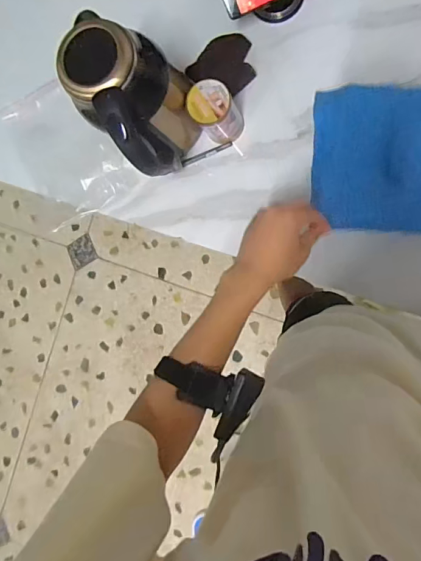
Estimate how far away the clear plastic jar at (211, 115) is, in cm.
65.4
